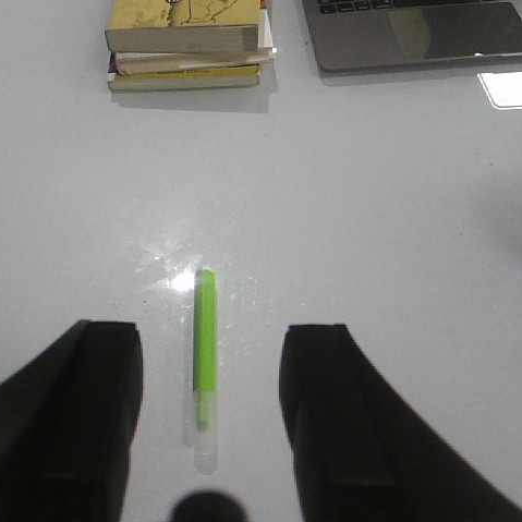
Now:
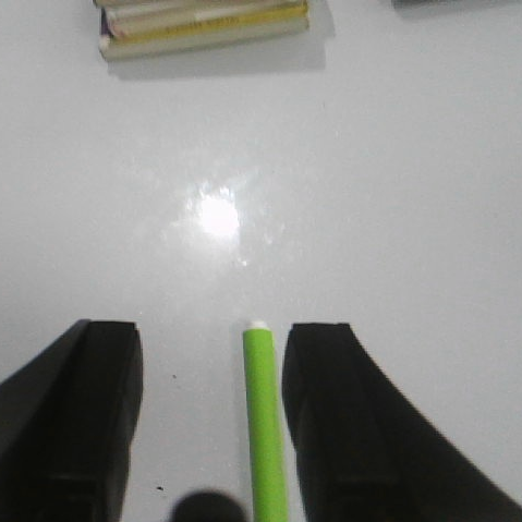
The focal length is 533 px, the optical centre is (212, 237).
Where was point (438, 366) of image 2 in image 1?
[322, 299]
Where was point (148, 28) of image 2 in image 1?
[145, 71]
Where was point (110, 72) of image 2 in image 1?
[113, 100]
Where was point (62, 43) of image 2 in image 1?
[78, 75]
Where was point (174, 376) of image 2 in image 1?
[142, 297]
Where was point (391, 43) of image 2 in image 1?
[314, 99]
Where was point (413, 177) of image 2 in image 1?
[319, 184]
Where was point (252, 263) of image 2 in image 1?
[204, 230]
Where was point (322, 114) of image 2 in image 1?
[262, 140]
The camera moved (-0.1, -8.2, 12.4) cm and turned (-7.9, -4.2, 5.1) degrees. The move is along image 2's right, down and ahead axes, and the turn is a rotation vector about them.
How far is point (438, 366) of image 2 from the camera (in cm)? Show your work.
Match in image 1: (322, 299)
Lens distortion: small
With the camera's turn undone = (322, 299) rotated by (7.9, 4.2, -5.1) degrees = (365, 214)
Shift in y = 214 - 366 = -152 px
Pixels from centre = 214 - 237 = -23 px
Depth = (focal length * move down - pixels from centre * move ahead) / shift = (533 * (-8.2) - (-23) * 12.4) / (-152) = (-4370.6 - (-285.2)) / (-152) = -4085.4 / (-152) = 26.9 cm
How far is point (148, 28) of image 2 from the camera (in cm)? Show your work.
Match in image 1: (145, 71)
Lens distortion: small
With the camera's turn undone = (145, 71) rotated by (7.9, 4.2, -5.1) degrees = (163, -7)
Shift in y = -7 - 28 = -35 px
Pixels from centre = -7 - 237 = -244 px
Depth = (focal length * move down - pixels from centre * move ahead) / shift = (533 * (-8.2) - (-244) * 12.4) / (-35) = (-4370.6 - (-3025.6)) / (-35) = -1345 / (-35) = 38.4 cm
